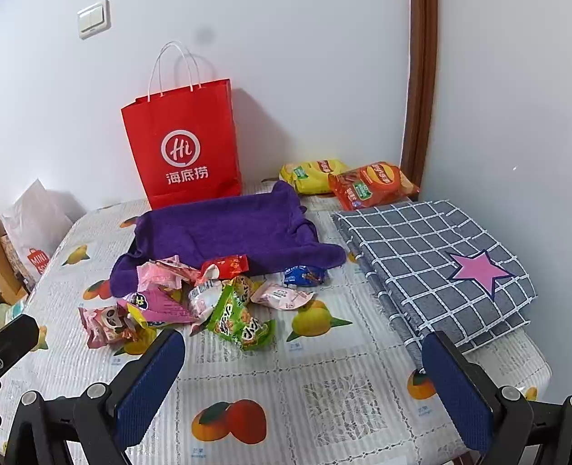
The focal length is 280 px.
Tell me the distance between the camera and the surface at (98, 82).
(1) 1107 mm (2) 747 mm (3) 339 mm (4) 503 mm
(4) 503 mm
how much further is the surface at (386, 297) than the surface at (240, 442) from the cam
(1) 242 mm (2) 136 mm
(2) 136 mm
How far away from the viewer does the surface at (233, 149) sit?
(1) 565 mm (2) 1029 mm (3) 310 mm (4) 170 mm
(1) 565 mm
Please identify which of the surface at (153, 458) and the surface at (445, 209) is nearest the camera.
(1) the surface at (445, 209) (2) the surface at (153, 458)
(2) the surface at (153, 458)
